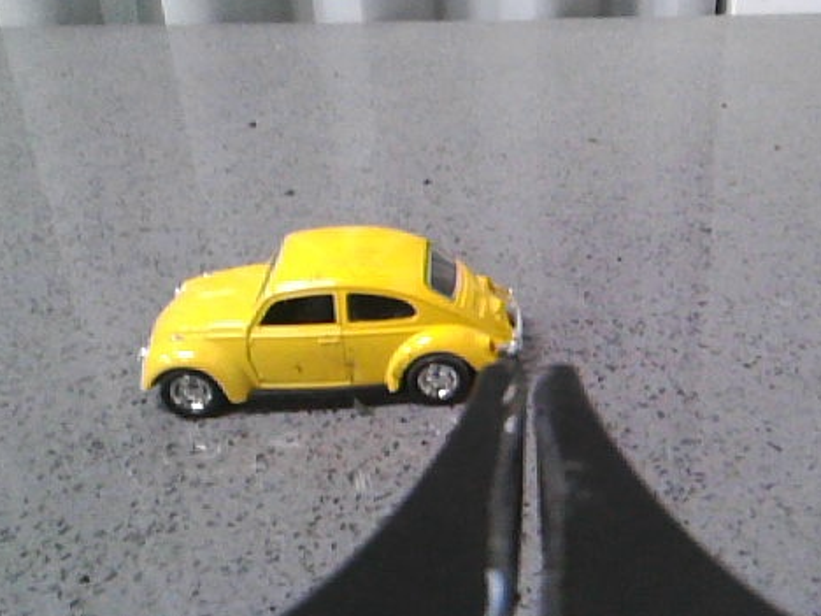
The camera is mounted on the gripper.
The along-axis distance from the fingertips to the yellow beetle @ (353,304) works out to 0.11 m.
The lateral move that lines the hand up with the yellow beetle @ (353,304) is 0.05 m to the left.
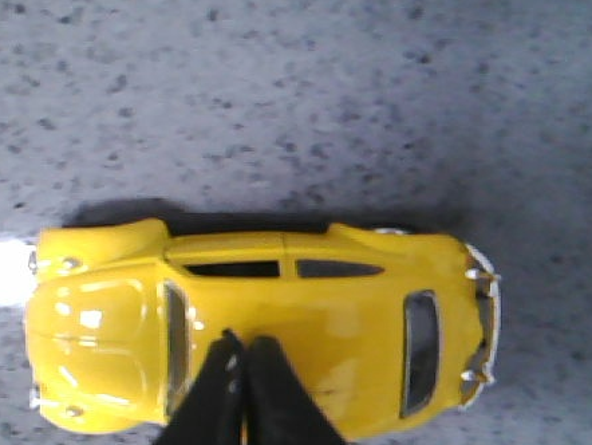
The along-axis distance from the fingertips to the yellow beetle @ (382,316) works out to 0.02 m.
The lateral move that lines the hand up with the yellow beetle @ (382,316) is 0.03 m to the right.
